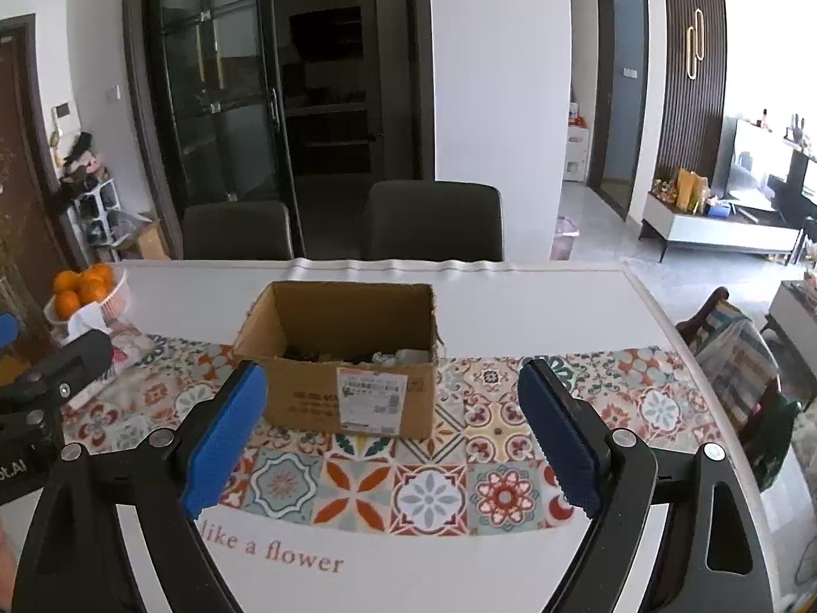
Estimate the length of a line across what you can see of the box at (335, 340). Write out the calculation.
True size ~ 20.6 cm
Endpoints: (333, 432), (337, 282)
Size in the image = sqrt((337 - 333)**2 + (432 - 282)**2) = 150 px
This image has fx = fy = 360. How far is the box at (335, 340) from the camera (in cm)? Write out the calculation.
Depth = focal length * true size / size in the image = 360 * 20.6 / 150 = 49.4 cm
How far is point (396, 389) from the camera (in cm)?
37.7
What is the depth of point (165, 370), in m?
0.546
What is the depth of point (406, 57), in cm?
147.4
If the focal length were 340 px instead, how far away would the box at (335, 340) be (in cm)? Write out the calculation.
Depth = focal length * true size / size in the image = 340 * 20.6 / 150 = 46.7 cm
